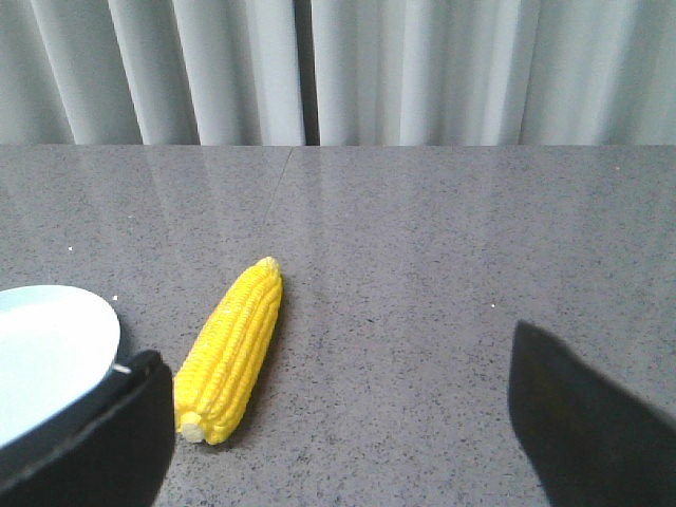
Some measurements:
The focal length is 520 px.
- What's the distance from the claw tips to the plate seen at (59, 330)? In meters, please.
- approximately 0.400 m
- Depth of the corn from the viewer? In meters, please.
- approximately 0.332 m
- Which side would I find the corn on relative to my fingers, left or right?
- left
